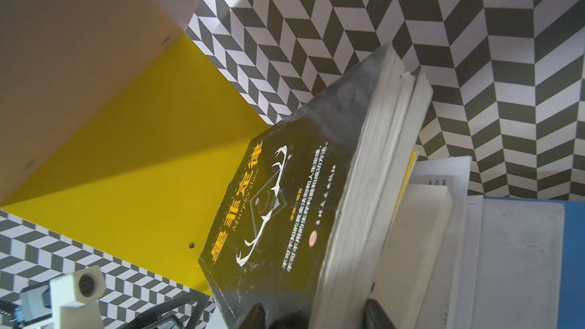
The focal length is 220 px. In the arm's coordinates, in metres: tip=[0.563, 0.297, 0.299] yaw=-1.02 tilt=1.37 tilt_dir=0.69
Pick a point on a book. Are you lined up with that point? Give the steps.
Book: pixel (298, 234)
Spot straight below the gripper: (289, 305)
Error right in the picture ≈ 0.012 m
Error up in the picture ≈ 0.023 m
Picture right, in the arm's axes = (cos(yaw), sin(yaw)) = (cos(-1.02), sin(-1.02)) = (0.523, -0.852)
Picture up, in the arm's axes = (-sin(yaw), cos(yaw)) = (0.852, 0.523)
Move = error right × picture right + error up × picture up = 0.012 × (0.523, -0.852) + 0.023 × (0.852, 0.523) = (0.026, 0.002) m
New position = tip + move = (0.563, 0.297) + (0.026, 0.002) = (0.589, 0.299) m
Length of the move = √(0.026² + 0.002²) = 0.026 m
Lined up (within 0.02 m)? 0.026 ≥ 0.02, so no
